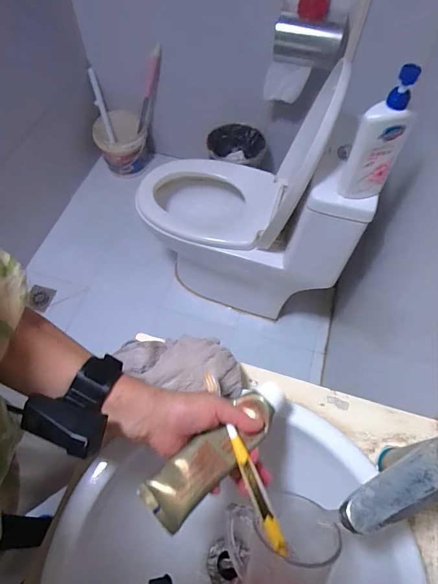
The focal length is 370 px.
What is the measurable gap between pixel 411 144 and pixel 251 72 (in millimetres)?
711

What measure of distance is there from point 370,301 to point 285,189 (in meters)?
0.456

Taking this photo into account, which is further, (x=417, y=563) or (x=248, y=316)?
(x=248, y=316)

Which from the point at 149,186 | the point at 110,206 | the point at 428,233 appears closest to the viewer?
the point at 428,233

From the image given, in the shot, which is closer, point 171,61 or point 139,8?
point 139,8

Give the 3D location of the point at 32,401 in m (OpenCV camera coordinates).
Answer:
(-0.170, 0.100, 0.342)

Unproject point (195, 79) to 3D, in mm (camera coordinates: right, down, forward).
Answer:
(-91, -819, 1446)

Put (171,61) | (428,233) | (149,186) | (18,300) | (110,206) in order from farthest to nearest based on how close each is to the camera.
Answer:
(110,206) → (171,61) → (149,186) → (428,233) → (18,300)

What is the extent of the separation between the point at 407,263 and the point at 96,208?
1233 mm

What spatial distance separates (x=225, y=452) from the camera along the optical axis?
1.253 feet

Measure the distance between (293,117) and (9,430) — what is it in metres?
1.412

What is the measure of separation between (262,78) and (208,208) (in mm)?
507

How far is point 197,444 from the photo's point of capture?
0.384 meters

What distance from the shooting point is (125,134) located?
163.1cm

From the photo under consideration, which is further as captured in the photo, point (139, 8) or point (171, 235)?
point (139, 8)

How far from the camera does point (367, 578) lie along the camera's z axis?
16.46 inches

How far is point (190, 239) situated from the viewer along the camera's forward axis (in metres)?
1.089

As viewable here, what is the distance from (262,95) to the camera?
1.395 metres

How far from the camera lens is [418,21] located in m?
0.821

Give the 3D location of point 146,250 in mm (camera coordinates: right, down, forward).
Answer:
(-304, -174, 1561)

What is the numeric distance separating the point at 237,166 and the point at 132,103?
653mm

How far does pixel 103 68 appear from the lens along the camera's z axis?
147.8 centimetres

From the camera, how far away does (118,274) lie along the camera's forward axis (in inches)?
59.52
